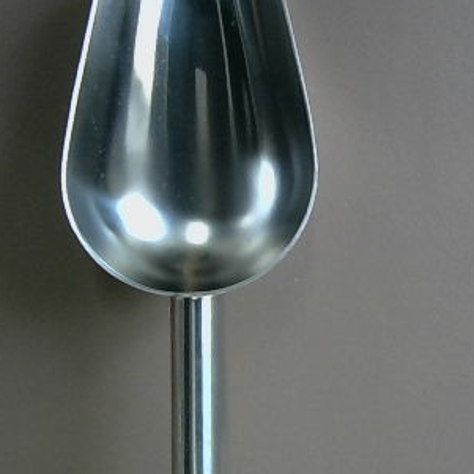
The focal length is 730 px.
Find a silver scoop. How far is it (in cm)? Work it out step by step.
Location: (191, 144)
Opposite edges: (84, 246), (290, 246)
Span in the image = 290 - 84 = 206 px
Actual span ≈ 7.7 cm
Distance from the camera = focal length × actual span / span in the image = 730 × 7.7 / 206 = 27.3 cm
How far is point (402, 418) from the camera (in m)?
0.330
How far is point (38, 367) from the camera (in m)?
0.321
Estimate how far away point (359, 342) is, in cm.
32.6
